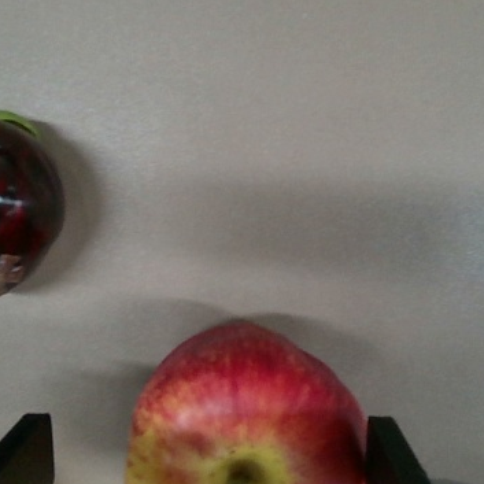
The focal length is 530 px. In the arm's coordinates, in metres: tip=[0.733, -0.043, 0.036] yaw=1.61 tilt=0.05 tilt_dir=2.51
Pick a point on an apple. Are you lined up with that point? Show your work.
Apple: pixel (244, 477)
Going straight down, the gripper lands at: (208, 445)
Gap right in the image: about 0.010 m
Gap up in the image: about 0.001 m
Image right, in the arm's axes = (cos(yaw), sin(yaw)) = (cos(1.61), sin(1.61)) = (-0.039, 0.999)
Image up, in the arm's axes = (-sin(yaw), cos(yaw)) = (-0.999, -0.039)
Move = gap right * image right + gap up * image up = 0.010 * (-0.039, 0.999) + 0.001 * (-0.999, -0.039) = (-0.001, 0.010) m
Target = tip + move = (0.733, -0.043) + (-0.001, 0.010) = (0.732, -0.033) m
Distance to move = sqrt((-0.001)^2 + 0.010^2) = 0.010 m
Lined up (within 0.02 m)? 0.010 < 0.02, so yes
